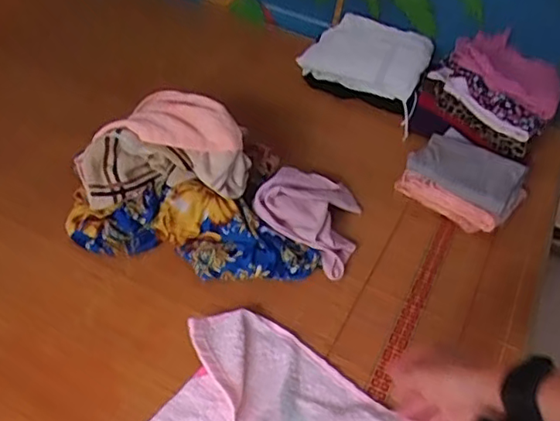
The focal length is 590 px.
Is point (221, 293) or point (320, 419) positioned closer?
point (320, 419)

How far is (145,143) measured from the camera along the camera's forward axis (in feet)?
2.925

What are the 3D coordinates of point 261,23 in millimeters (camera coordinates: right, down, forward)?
(-46, -453, 1423)

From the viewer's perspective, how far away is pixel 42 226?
90.9cm

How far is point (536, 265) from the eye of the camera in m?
1.028

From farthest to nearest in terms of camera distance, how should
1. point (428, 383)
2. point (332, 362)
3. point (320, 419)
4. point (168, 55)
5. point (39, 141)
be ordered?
point (168, 55)
point (39, 141)
point (332, 362)
point (320, 419)
point (428, 383)

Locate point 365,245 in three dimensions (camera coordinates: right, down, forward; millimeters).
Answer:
(141, 58, 969)

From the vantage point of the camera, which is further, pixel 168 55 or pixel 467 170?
pixel 168 55

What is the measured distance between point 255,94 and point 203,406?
2.528 feet

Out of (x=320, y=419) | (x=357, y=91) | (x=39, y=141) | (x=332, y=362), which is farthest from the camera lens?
(x=357, y=91)

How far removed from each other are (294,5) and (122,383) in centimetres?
93.2

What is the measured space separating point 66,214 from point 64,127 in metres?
0.218

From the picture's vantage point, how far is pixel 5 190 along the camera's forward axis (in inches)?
37.67

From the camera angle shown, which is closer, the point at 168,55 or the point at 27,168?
the point at 27,168

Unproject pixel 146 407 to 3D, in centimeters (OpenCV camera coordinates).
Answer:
(-16.5, 24.3, 72.5)

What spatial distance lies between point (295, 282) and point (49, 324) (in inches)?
13.80

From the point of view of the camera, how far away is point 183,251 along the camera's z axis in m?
0.895

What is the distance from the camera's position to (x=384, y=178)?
109.1 centimetres

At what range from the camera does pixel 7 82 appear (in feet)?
3.881

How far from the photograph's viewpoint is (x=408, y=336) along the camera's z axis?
84.5 centimetres

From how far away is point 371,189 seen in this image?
1087 millimetres

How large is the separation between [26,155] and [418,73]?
76.3 cm

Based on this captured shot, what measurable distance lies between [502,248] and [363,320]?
0.330 metres
